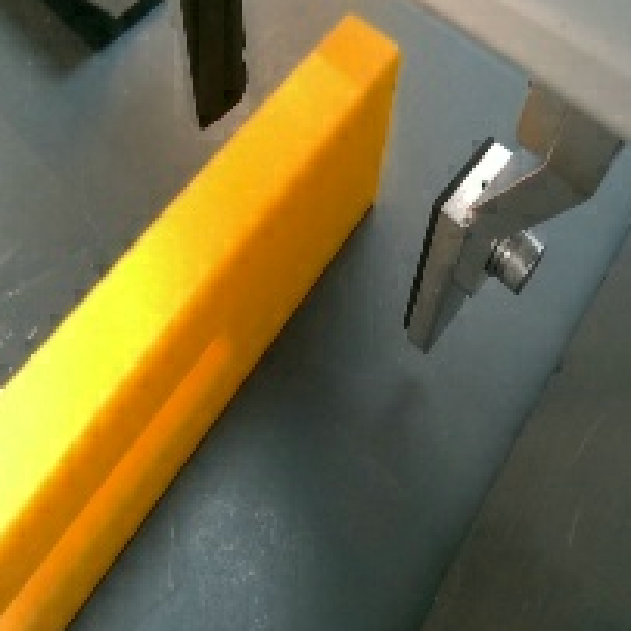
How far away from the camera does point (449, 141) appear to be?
196mm

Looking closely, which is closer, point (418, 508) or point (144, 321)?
point (144, 321)

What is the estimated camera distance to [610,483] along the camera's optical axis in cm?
11.8

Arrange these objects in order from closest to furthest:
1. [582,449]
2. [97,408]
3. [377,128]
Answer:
[97,408], [582,449], [377,128]

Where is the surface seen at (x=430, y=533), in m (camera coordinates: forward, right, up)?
(0.141, 0.033, -0.046)

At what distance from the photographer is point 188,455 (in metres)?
0.14

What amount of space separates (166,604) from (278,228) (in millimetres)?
82

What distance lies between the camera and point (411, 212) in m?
0.18

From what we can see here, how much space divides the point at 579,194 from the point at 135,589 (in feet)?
0.42

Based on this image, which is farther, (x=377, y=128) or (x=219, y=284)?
(x=377, y=128)

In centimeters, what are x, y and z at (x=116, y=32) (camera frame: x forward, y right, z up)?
(21.2, -9.1, 9.7)

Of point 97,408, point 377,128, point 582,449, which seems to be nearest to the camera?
point 97,408

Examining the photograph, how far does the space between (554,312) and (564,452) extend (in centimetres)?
4.9

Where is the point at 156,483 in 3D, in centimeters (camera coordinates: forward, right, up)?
(13.3, -4.4, -3.5)

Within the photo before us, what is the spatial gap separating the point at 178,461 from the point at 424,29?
0.583ft

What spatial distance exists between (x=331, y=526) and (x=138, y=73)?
16.3cm

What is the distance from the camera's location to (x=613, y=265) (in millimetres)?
165

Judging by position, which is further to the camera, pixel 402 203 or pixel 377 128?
pixel 402 203

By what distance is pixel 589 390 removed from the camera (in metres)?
0.14

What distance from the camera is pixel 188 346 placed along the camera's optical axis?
112 millimetres

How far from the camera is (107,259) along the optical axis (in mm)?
170

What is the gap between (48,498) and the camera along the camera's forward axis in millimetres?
93

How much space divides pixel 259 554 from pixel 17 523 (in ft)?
0.22
